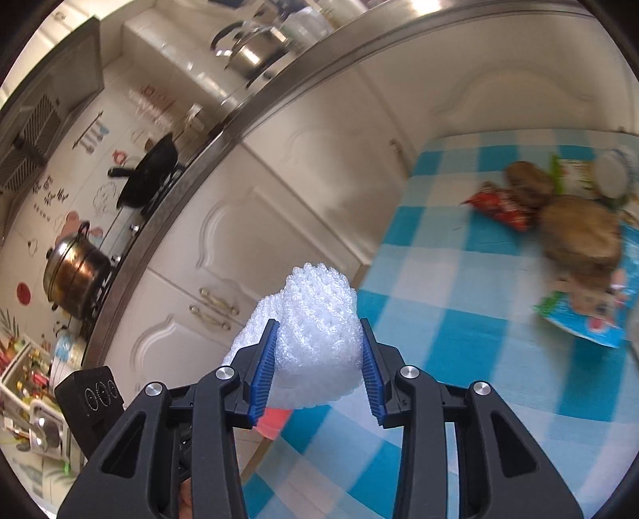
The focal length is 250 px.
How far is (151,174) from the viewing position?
1.901 ft

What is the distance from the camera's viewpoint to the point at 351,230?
76.8 centimetres

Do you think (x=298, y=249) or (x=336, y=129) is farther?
(x=298, y=249)

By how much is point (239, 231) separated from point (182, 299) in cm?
23.6

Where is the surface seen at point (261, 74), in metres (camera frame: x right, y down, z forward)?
(-0.173, -0.554, 0.541)

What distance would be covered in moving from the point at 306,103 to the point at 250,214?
35.1 cm

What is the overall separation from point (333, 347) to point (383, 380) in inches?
1.13

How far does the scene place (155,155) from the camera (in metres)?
0.57

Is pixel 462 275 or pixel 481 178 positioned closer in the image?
pixel 462 275

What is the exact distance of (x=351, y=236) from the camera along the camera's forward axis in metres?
0.80

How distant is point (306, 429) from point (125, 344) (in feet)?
1.82

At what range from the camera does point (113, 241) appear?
0.78 metres

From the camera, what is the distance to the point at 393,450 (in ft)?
0.44

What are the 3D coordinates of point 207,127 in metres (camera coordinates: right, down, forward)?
(-0.454, -0.549, 0.795)

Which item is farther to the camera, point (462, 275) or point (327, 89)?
point (327, 89)

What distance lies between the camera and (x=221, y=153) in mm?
555

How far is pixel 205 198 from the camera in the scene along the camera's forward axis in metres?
0.56
